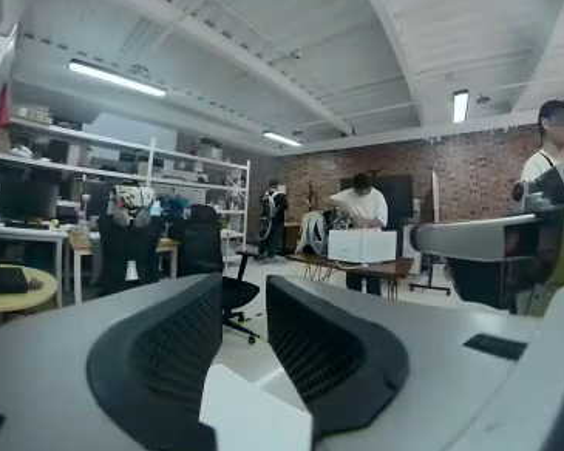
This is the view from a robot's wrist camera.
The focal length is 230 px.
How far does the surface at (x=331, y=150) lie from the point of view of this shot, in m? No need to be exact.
4.99
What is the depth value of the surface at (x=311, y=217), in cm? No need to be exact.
232
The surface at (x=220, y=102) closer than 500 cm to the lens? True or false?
True.
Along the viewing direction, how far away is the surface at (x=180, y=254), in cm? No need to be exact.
211
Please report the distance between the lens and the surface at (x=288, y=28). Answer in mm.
1738
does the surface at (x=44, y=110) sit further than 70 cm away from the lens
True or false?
True.
